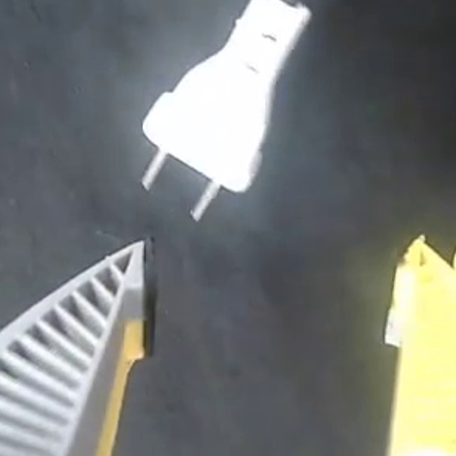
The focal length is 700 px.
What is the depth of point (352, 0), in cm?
12.8
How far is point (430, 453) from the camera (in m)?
0.078
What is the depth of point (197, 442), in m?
0.174
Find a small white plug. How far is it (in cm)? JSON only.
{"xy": [208, 123], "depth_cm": 12.8}
